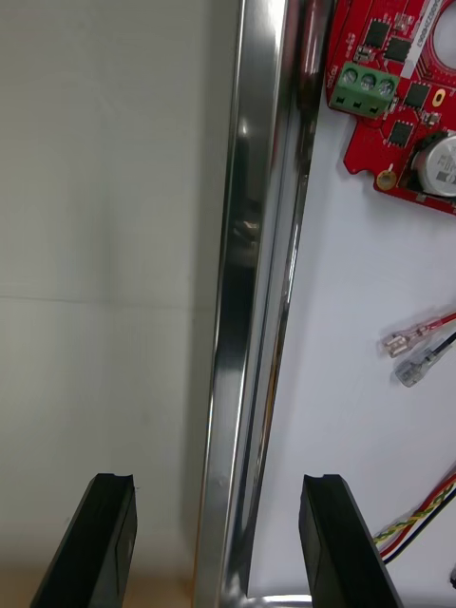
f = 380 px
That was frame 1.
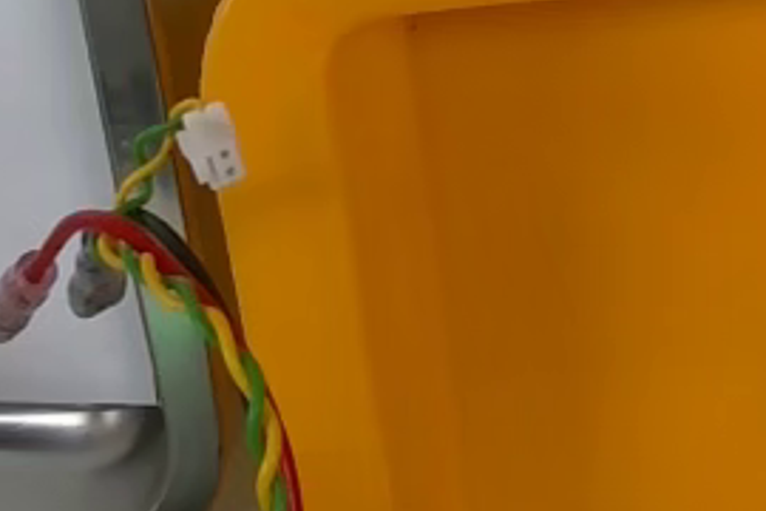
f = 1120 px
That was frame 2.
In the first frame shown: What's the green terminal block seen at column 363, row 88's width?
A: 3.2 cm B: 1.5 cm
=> B
